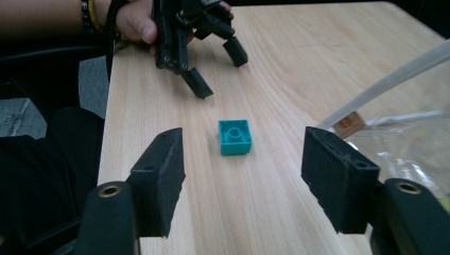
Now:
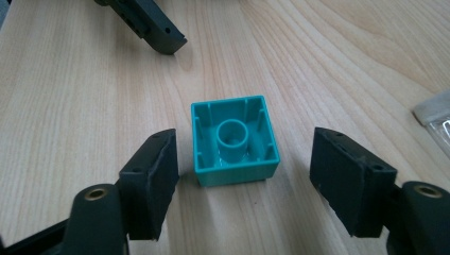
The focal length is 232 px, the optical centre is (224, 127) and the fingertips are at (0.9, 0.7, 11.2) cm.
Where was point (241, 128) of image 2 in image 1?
[238, 131]
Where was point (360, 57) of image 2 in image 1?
[293, 107]
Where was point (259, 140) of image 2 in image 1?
[244, 137]
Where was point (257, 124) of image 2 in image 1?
[244, 131]
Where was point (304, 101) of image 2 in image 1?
[265, 125]
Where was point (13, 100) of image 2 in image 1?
[126, 114]
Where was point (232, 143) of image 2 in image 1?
[234, 136]
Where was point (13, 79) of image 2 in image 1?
[124, 104]
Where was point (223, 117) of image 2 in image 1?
[230, 127]
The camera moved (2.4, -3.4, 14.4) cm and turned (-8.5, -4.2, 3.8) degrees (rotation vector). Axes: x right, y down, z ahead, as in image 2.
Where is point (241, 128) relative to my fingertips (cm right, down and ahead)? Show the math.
Match in image 1: (238, 131)
Lens distortion: small
Without the rotation = (238, 131) rotated by (8.5, 4.2, -3.8) degrees = (254, 95)
Shift in y = 95 − 128 = -33 px
Pixels from centre = 95 − 127 = -32 px
Depth = (focal length × move down − pixels from centre × move ahead) ÷ shift = (232 × (-3.4) − (-32) × 14.4) ÷ (-33) = (-788.8 − (-460.8)) ÷ (-33) = -328 ÷ (-33) = 9.9 cm
Right of the camera = (x − centre x) × depth ÷ focal length = (241 − 224) × 9.9 ÷ 232 = 0.7 cm
Down from the camera = (y − centre y) × depth ÷ focal length = (128 − 127) × 9.9 ÷ 232 = 0.0 cm
From the fingertips = (right, down, depth) − fingertips = (0.7, 0.0, 9.9) − (0.9, 0.7, 11.2) = (-0.2, -0.7, -1.3) cm
Is that point where the fingertips would close? yes
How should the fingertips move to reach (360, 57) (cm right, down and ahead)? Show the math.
Match in image 1: (293, 107)
Lens distortion: small
Without the rotation = (293, 107) rotated by (8.5, 4.2, -3.8) degrees = (311, 65)
Shift in x = 311 − 360 = -49 px
Pixels from centre = 311 − 224 = 87 px
Depth = (focal length × move right − pixels from centre × move ahead) ÷ shift = (232 × 2.4 − 87 × 14.4) ÷ (-49) = (556.8 − 1252.8) ÷ (-49) = -696 ÷ (-49) = 14.2 cm
Right of the camera = (x − centre x) × depth ÷ focal length = (360 − 224) × 14.2 ÷ 232 = 8.3 cm
Down from the camera = (y − centre y) × depth ÷ focal length = (57 − 127) × 14.2 ÷ 232 = -4.3 cm
From the fingertips = (right, down, depth) − fingertips = (8.3, -4.3, 14.2) − (0.9, 0.7, 11.2) = (7.4, -5.0, 3.0) cm
Is that point where the fingertips would close? no
